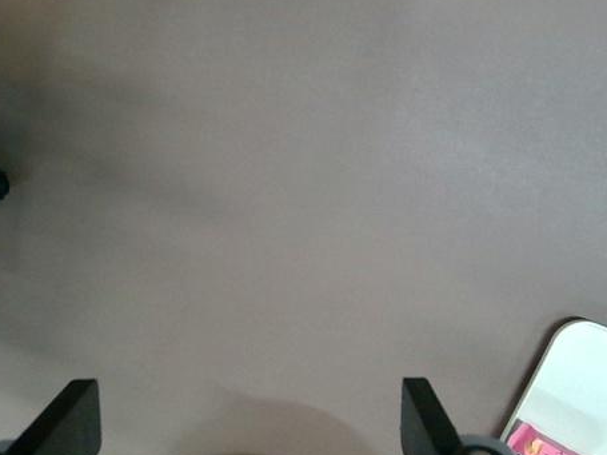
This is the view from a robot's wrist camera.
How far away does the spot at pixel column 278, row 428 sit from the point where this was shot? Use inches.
22.4in

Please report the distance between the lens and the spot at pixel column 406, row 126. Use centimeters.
49.1cm

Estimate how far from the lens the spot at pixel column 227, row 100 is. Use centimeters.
49.3cm

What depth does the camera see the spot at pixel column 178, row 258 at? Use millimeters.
531mm

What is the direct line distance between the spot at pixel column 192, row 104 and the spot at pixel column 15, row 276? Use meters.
0.262m

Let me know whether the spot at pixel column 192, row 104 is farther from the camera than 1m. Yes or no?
no

